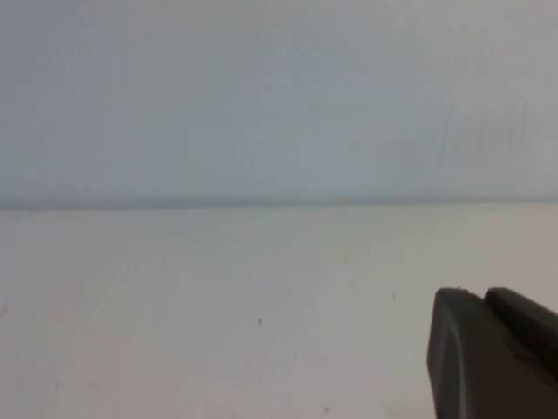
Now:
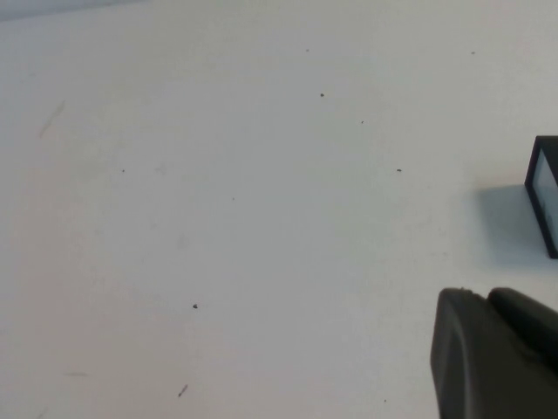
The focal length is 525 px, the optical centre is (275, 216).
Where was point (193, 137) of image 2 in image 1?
[135, 380]
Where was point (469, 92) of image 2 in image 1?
[391, 360]
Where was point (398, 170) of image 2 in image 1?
out of view
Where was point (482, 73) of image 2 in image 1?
[402, 343]
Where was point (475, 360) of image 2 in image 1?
on the gripper
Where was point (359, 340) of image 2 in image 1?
out of view
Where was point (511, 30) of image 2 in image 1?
[426, 303]
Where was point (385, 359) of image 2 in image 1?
out of view
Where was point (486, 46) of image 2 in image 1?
[405, 316]
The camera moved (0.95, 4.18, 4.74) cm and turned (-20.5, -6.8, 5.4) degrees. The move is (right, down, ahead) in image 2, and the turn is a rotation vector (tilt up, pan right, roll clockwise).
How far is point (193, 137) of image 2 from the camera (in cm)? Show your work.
Same point in image 1: (135, 380)
Lens distortion: small
Without the rotation = (135, 380) rotated by (20.5, 6.8, -5.4) degrees = (212, 194)
Disparity in y = 194 - 137 = 57 px
Pixels from centre = 194 - 216 = -22 px
Depth = (focal length * move down - pixels from centre * move ahead) / disparity = (525 * 4.18 - (-22) * 4.74) / 57 = (2194.5 - (-104.28)) / 57 = 2298.78 / 57 = 40.3 cm
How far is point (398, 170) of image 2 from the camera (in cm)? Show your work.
Same point in image 1: out of view, so can't triangulate
Depth ~ 35.1 cm
